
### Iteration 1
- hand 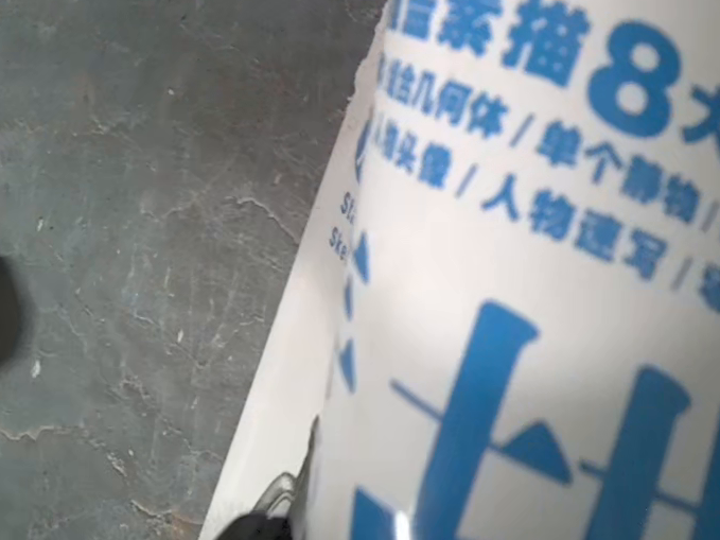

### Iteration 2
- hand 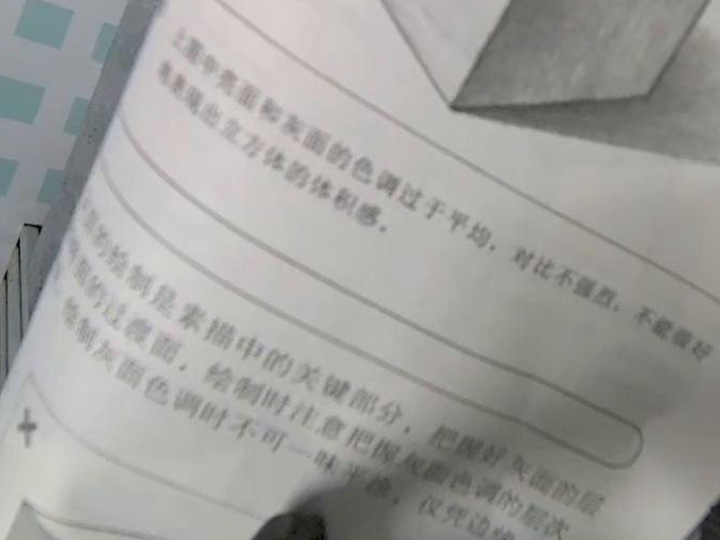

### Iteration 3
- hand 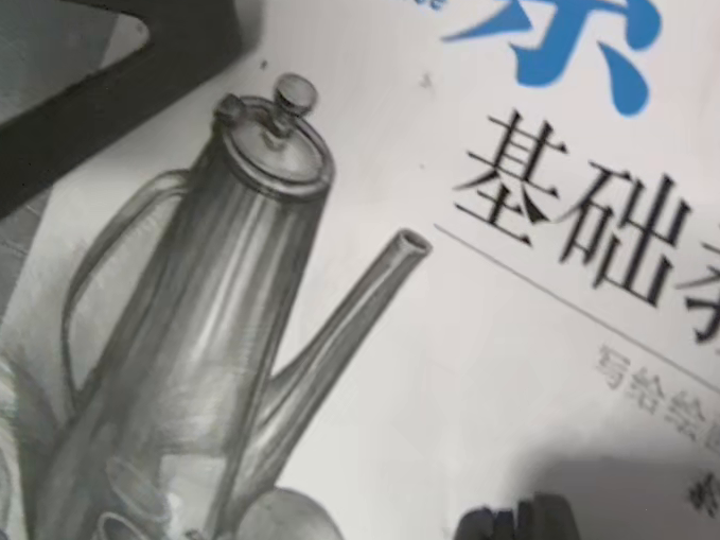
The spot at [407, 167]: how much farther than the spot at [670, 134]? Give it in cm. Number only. 3.0
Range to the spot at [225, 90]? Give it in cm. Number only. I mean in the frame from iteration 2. 8.6
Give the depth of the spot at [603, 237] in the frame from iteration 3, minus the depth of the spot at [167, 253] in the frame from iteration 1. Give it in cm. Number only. -18.6
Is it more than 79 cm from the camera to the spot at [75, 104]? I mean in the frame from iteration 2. No
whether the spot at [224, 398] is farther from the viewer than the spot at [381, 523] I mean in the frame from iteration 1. Yes
